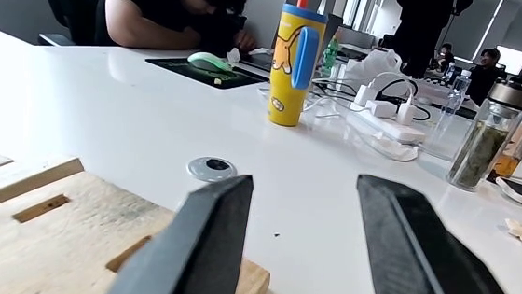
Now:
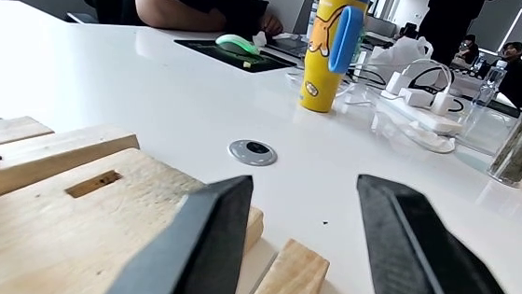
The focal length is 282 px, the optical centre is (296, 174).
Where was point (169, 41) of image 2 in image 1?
[140, 60]
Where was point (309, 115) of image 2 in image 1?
[277, 129]
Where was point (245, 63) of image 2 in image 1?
[216, 80]
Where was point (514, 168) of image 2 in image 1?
[469, 173]
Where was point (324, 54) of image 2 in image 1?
[287, 71]
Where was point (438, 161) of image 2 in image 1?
[401, 170]
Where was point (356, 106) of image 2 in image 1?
[324, 119]
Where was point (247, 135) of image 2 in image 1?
[208, 153]
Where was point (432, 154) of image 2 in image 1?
[395, 163]
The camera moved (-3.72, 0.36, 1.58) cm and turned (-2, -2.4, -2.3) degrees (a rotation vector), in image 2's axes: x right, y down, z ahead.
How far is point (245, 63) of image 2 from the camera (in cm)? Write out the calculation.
Match in image 1: (216, 80)
Lens distortion: small
Corrected for the turn = (216, 80) rotated by (2, 2.4, 2.3) degrees = (232, 67)
Parallax in x = 232 − 245 = -13 px
Pixels from centre = 232 − 296 = -64 px
Depth = (focal length × move right − pixels from centre × move ahead) ÷ parallax = (282 × (-3.72) − (-64) × 1.58) ÷ (-13) = (-1049.04 − (-101.12)) ÷ (-13) = -947.92 ÷ (-13) = 72.9 cm
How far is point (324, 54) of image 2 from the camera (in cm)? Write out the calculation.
Match in image 1: (287, 71)
Lens distortion: small
Corrected for the turn = (287, 71) rotated by (2, 2.4, 2.3) degrees = (303, 60)
Parallax in x = 303 − 324 = -21 px
Pixels from centre = 303 − 296 = 7 px
Depth = (focal length × move right − pixels from centre × move ahead) ÷ parallax = (282 × (-3.72) − 7 × 1.58) ÷ (-21) = (-1049.04 − 11.06) ÷ (-21) = -1060.1 ÷ (-21) = 50.5 cm
